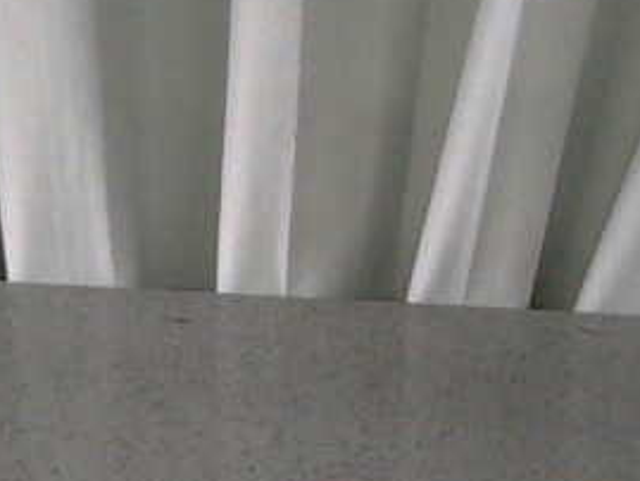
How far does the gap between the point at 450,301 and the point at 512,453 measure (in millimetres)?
164

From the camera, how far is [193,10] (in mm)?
606

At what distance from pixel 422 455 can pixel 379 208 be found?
213 millimetres

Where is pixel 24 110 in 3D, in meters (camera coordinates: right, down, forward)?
(-0.188, -0.082, 0.601)

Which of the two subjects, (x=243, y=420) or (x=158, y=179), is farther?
(x=158, y=179)

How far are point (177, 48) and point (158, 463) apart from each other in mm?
269

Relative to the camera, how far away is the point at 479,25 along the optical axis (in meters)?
0.583

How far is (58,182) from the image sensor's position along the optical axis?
0.625 metres

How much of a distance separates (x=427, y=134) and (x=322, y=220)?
0.293 ft

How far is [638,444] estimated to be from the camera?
0.549 m

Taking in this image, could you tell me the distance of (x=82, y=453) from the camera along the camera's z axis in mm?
501

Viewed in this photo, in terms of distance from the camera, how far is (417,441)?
53.4 cm

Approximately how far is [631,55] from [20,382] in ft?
1.410

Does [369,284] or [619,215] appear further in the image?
[369,284]

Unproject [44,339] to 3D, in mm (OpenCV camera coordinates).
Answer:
(-177, 63, 596)

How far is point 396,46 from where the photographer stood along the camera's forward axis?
2.052 feet

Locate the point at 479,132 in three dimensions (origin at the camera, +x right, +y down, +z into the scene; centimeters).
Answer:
(9.7, -6.5, 60.8)

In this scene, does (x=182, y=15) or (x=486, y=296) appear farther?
(x=486, y=296)

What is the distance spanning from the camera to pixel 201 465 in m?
0.501

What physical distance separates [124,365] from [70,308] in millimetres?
81

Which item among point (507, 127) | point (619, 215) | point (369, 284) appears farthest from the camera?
point (369, 284)

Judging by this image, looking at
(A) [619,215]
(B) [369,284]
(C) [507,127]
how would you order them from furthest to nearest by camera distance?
(B) [369,284]
(A) [619,215]
(C) [507,127]

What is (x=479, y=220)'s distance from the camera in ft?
2.107
